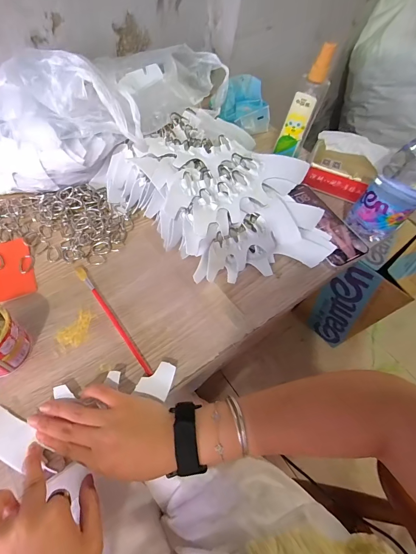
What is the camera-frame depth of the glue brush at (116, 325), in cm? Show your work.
Edges: (77, 266), (151, 375)
True size across the view ≈ 17.1 cm
Size in the image = √((151 - 77)² + (375 - 266)²) = 132 px
Focal length ≈ 290 px
Depth = focal length × true size / size in the image = 290 × 17.1 / 132 = 37.6 cm
